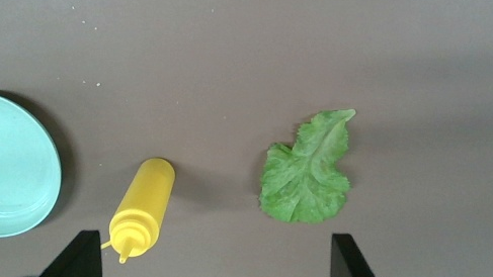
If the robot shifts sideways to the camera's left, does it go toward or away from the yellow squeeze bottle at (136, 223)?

toward

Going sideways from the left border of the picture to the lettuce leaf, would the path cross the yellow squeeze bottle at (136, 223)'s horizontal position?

yes

